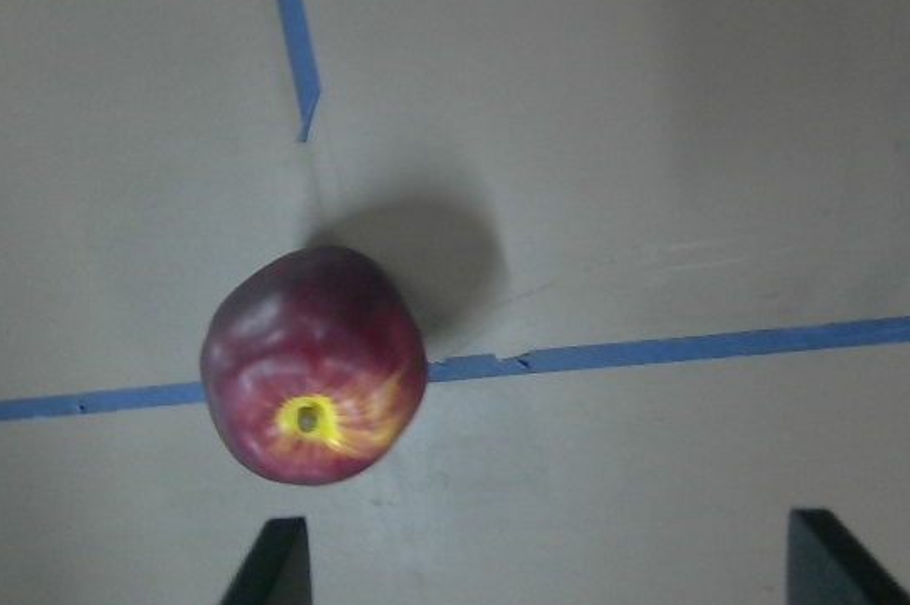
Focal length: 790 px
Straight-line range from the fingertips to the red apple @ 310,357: 4.7 in.
